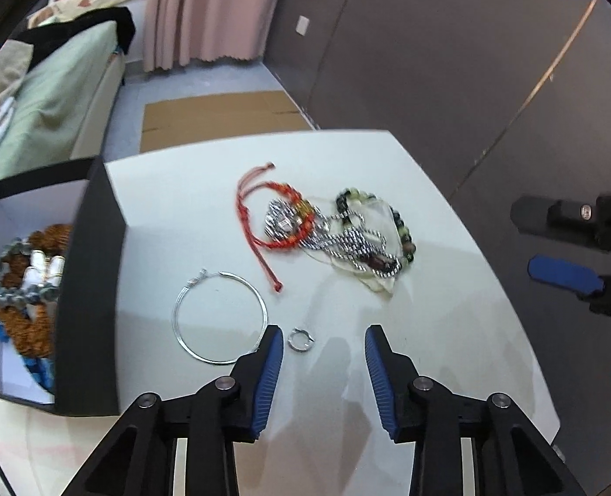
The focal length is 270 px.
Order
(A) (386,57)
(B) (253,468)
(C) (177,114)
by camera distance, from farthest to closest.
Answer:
1. (C) (177,114)
2. (A) (386,57)
3. (B) (253,468)

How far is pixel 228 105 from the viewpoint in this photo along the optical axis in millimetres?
1007

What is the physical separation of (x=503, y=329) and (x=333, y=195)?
172 mm

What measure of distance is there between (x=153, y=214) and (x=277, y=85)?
4.385ft

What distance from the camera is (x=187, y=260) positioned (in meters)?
0.144

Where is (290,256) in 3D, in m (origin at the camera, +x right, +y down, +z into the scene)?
(-0.009, 0.005, 0.161)

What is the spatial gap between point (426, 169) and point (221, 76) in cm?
117.1

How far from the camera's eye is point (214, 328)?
0.128m

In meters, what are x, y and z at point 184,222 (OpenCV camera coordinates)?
(-0.076, -0.017, 0.157)

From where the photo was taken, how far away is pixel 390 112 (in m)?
0.663

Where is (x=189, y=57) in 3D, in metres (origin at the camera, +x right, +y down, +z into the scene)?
(-0.649, -1.047, 1.095)

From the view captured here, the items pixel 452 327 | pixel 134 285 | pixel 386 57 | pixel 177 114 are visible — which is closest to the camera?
pixel 134 285

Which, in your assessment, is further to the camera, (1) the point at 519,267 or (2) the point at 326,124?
(2) the point at 326,124

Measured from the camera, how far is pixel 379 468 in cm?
10.1

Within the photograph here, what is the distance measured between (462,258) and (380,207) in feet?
0.267

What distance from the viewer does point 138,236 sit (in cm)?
14.4

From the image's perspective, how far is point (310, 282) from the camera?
15.5 centimetres

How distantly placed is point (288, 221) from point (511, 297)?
0.555 metres

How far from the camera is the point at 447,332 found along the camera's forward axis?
0.154 m

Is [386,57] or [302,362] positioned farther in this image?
[386,57]

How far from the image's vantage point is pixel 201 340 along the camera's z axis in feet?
0.403

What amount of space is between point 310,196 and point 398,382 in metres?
0.143
